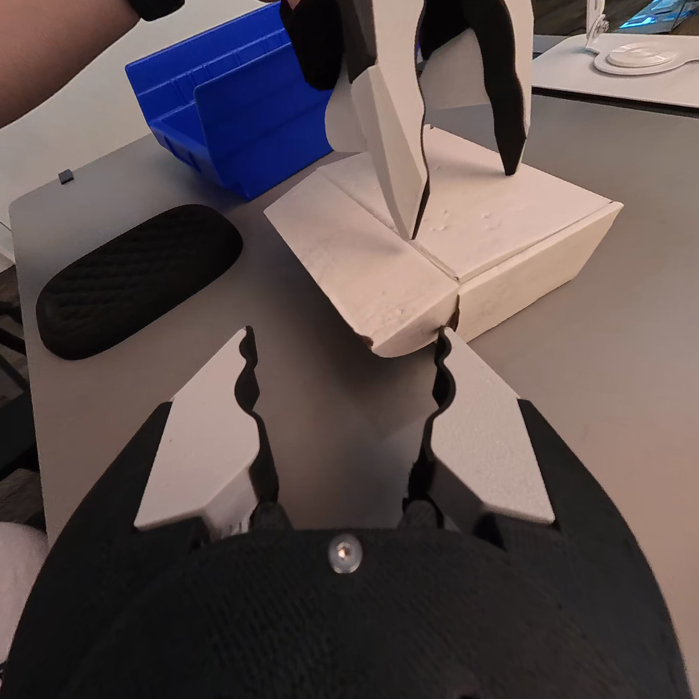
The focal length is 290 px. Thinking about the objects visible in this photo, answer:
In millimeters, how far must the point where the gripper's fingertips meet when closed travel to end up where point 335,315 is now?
64

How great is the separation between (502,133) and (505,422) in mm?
169

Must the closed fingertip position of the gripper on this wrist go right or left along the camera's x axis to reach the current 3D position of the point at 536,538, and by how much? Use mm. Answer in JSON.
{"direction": "right", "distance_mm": 37}

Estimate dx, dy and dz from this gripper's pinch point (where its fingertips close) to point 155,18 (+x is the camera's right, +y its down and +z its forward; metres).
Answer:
(-0.124, -0.201, 0.037)

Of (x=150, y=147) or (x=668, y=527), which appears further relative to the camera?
(x=150, y=147)

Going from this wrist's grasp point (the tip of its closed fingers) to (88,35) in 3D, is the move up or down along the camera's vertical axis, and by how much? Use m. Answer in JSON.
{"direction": "up", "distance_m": 0.181}

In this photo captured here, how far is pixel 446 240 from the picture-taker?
0.493ft

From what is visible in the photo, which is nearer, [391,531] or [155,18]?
[391,531]

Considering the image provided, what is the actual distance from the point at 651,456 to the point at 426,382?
105mm

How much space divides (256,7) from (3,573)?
3245 mm

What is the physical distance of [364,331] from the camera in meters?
0.137

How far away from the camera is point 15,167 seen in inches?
68.81

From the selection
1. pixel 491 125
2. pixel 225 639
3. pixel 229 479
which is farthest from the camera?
pixel 491 125

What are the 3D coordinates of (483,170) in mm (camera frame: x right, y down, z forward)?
(83, -111, 182)

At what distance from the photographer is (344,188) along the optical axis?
19.3 centimetres

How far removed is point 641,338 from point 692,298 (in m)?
0.044

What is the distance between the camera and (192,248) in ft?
0.855

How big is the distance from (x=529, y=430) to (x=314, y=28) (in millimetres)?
170

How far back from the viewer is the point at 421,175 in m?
0.125

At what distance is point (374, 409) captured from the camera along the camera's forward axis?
17.1 centimetres

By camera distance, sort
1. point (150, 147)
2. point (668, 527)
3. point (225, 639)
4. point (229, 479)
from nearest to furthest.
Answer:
point (225, 639), point (229, 479), point (668, 527), point (150, 147)

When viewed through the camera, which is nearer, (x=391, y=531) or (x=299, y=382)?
(x=391, y=531)

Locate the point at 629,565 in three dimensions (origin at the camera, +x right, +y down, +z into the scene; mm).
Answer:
(50, 38, 52)

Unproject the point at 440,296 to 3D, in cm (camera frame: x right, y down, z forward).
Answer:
(4.1, -2.4, 13.4)

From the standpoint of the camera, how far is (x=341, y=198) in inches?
7.41

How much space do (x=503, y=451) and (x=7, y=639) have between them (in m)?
0.311

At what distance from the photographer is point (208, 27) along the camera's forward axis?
2012 millimetres
